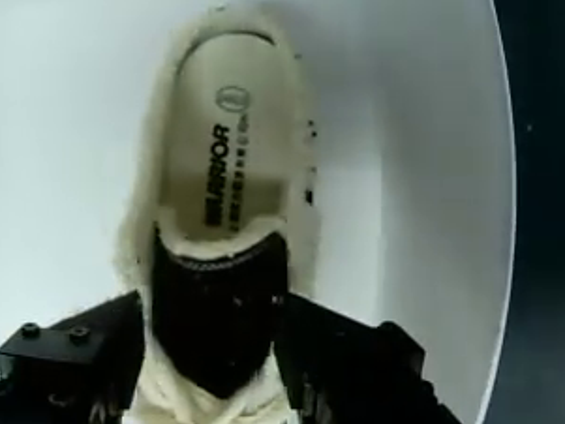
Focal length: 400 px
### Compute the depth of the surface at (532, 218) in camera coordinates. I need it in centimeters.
21.9 centimeters

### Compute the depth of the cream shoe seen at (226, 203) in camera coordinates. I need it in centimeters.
19.0 centimeters

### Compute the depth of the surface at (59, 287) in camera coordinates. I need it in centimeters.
23.0 centimeters

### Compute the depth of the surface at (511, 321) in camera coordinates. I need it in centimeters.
22.7 centimeters

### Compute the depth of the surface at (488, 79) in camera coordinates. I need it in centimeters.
8.5 centimeters

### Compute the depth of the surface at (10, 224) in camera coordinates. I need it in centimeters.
22.6 centimeters

